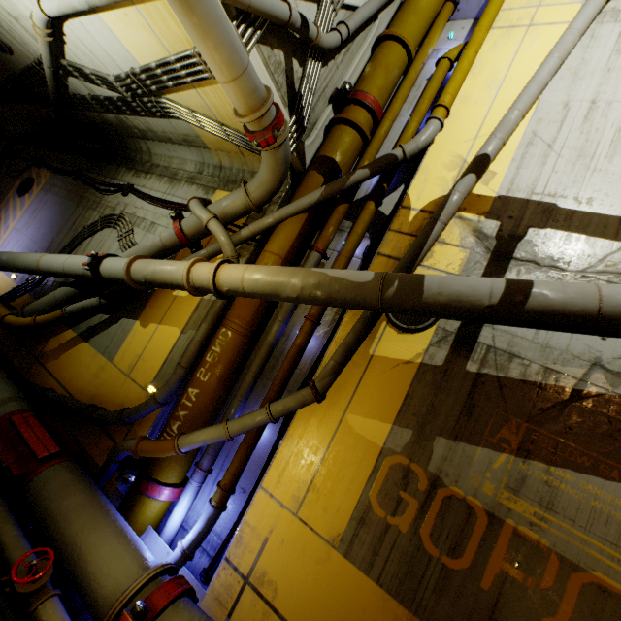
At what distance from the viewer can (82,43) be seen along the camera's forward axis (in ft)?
18.8

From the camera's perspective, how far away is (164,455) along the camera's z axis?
184 inches

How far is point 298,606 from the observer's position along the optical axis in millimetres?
3906

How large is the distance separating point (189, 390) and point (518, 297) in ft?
16.2

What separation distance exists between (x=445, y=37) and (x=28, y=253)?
1056 centimetres

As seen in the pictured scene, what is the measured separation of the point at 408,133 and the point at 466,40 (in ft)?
9.60

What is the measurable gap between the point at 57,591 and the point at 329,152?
741 cm

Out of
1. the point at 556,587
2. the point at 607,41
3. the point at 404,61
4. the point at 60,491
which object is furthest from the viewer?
the point at 404,61

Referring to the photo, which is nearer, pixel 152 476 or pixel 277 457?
pixel 277 457

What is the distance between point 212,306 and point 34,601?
4198 millimetres

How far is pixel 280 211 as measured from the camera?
18.8 feet

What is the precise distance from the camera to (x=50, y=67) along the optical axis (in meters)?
6.63

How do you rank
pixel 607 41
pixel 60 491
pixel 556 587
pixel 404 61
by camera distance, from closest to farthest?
pixel 556 587
pixel 60 491
pixel 607 41
pixel 404 61

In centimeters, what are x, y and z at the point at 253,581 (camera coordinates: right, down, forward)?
(-77, 366, 419)

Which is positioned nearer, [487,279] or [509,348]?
[487,279]

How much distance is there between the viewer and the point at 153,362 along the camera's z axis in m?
6.18

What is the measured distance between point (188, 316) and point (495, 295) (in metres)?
5.32

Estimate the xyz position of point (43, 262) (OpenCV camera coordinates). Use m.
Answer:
(-5.73, -1.03, 6.66)

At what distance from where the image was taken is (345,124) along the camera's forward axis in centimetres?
607

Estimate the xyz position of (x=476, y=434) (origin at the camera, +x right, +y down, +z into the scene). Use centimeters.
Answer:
(205, 152, 382)

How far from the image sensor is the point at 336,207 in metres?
5.85

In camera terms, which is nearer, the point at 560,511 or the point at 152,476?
the point at 560,511

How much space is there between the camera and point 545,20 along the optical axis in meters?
5.47
